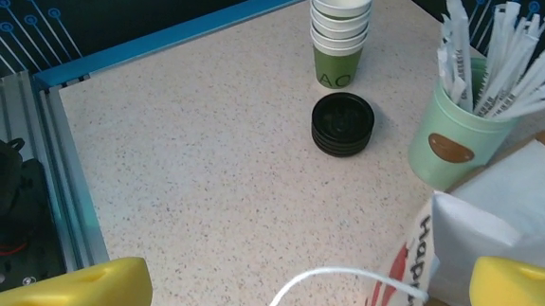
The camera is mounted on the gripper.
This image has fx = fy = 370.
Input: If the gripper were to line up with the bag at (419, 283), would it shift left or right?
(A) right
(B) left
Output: (A) right
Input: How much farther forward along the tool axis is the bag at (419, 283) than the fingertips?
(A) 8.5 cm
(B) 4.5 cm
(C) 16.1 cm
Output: (A) 8.5 cm
